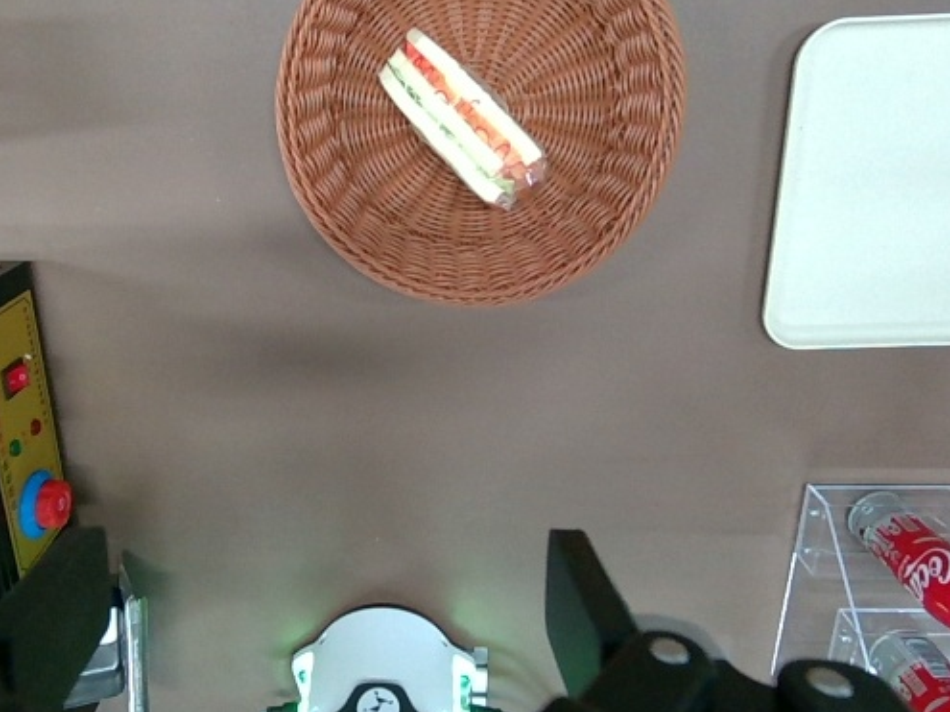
Would you say my fingertips are to the left of the sandwich?
A: No
B: Yes
B
Would the fingertips end up short of the reddish-brown woven basket near (346, 194) if the gripper moved forward exactly 110 centimetres?
A: Yes
B: No
B
Does a forward move of 20 centimetres take the gripper's fingertips past the sandwich?
A: No
B: Yes
A
